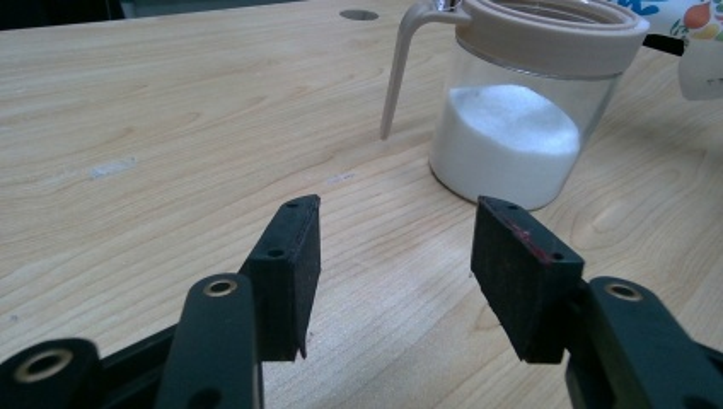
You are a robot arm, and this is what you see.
Q1. Work out how far the surface at (676, 21) is from the camera's viewpoint. (Unit: cm)
A1. 21.4 cm

Q2. Work out how far the surface at (326, 94) is from the camera's viewpoint. (Unit: cm)
A2. 29.0 cm

Q3. Work out how far the surface at (214, 96) is from the camera's viewpoint. (Unit: cm)
A3. 27.5 cm

Q4. Work out how far the surface at (601, 251) is from the camera's viewpoint. (Unit: cm)
A4. 18.1 cm

